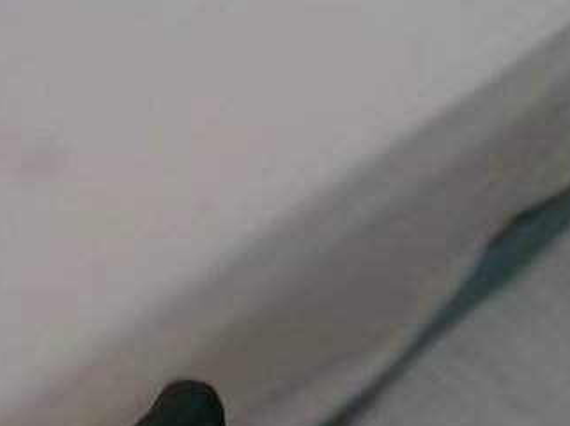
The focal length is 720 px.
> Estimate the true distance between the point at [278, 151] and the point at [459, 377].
48.6 cm.
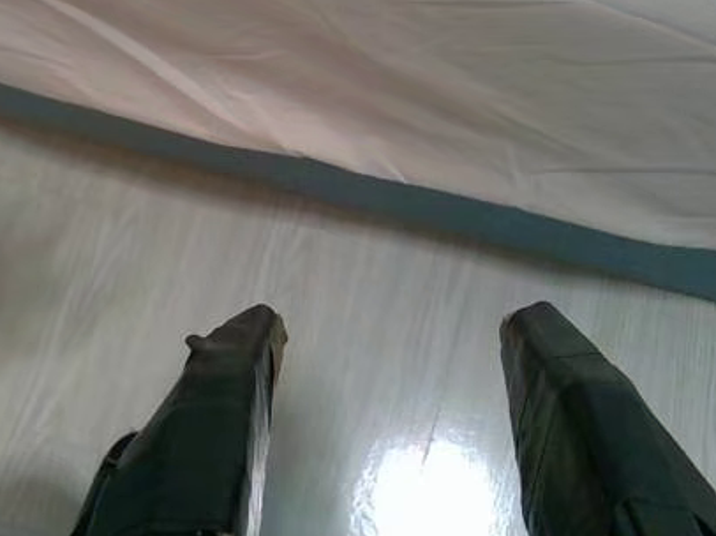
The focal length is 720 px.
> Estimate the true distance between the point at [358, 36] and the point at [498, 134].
9.9 cm.
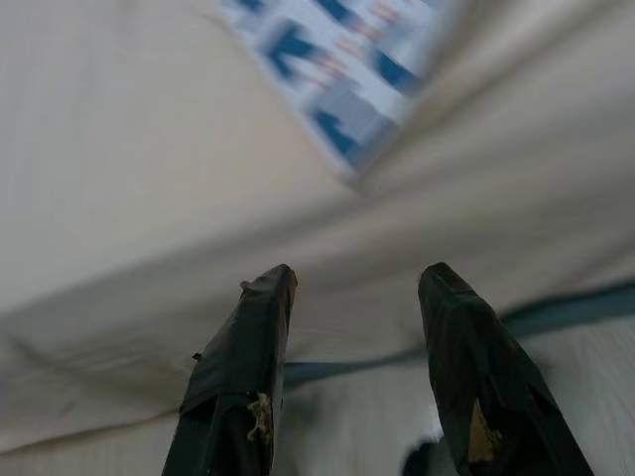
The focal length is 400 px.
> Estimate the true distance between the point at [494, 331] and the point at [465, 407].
1.5 cm.
